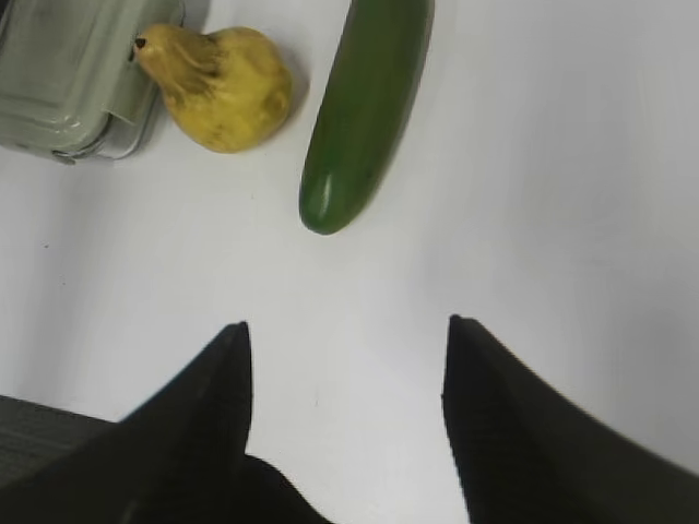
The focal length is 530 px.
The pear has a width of 7 centimeters.
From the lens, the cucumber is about 29 centimeters away.
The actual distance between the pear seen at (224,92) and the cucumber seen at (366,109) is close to 8 centimeters.
